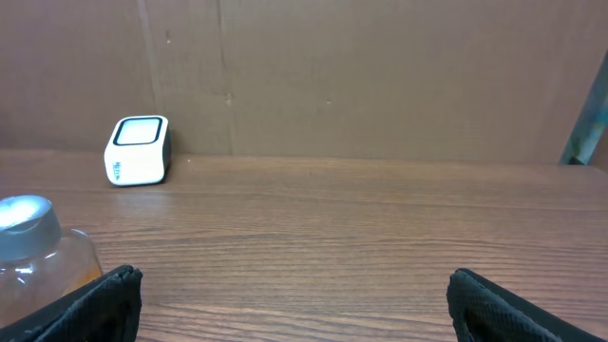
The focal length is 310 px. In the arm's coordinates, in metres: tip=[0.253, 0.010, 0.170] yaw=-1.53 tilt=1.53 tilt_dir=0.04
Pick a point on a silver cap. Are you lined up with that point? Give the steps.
Silver cap: at (30, 229)
Going straight down, the gripper lands: below the image
Gap right in the image ≈ -0.147 m
Gap up in the image ≈ 0.063 m
Image right, in the arm's axes = (cos(yaw), sin(yaw)) = (cos(-1.53), sin(-1.53)) = (0.041, -0.999)
Image up, in the arm's axes = (-sin(yaw), cos(yaw)) = (0.999, 0.041)
Move = gap right × image right + gap up × image up = -0.147 × (0.041, -0.999) + 0.063 × (0.999, 0.041) = (0.057, 0.149) m
New position = tip + move = (0.253, 0.010) + (0.057, 0.149) = (0.310, 0.159) m
Length of the move = √(0.057² + 0.149²) = 0.160 m
Lined up (within 0.02 m)? 0.160 ≥ 0.02, so no
